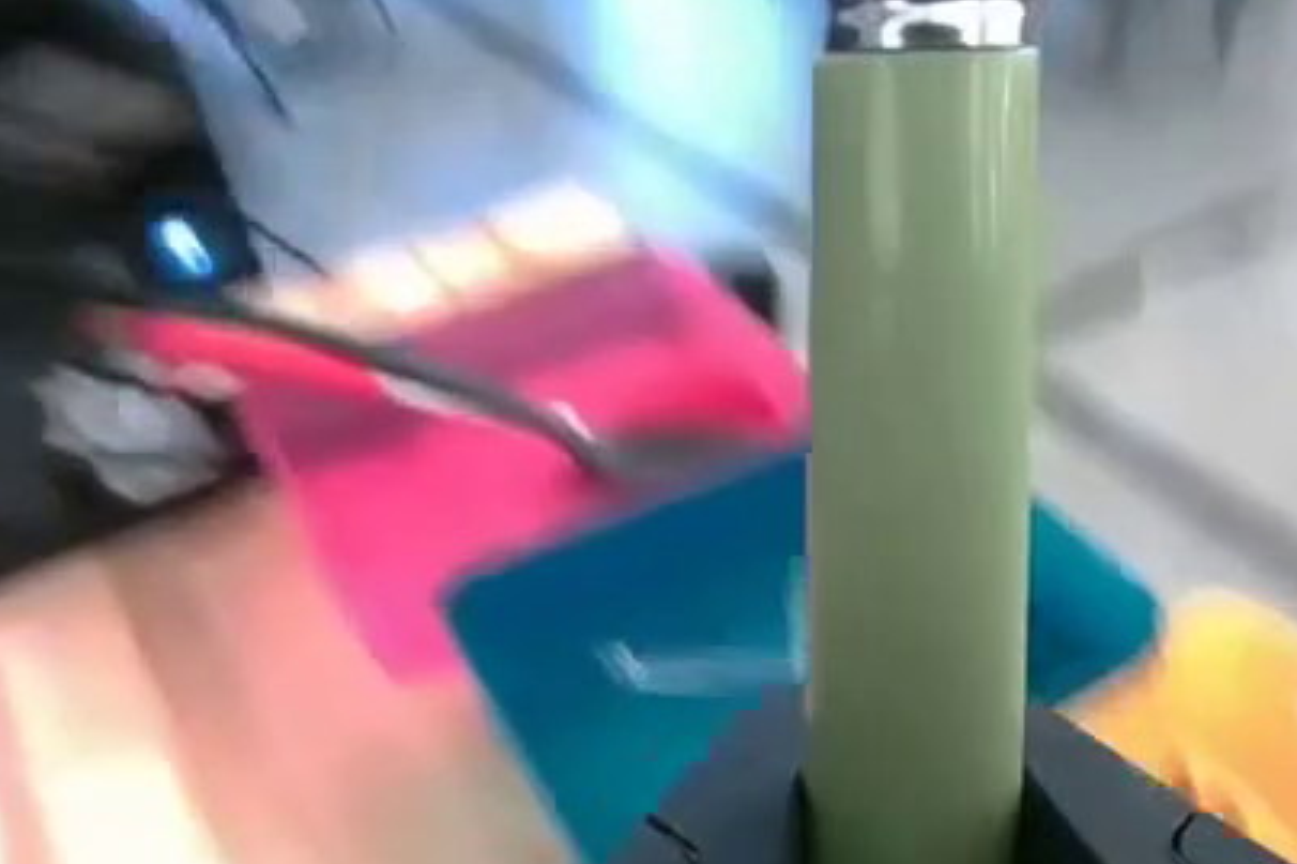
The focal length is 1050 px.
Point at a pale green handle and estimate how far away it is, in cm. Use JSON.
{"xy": [922, 130], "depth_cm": 7.2}
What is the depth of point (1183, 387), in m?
2.11
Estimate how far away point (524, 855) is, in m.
0.42
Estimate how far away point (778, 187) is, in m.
2.65
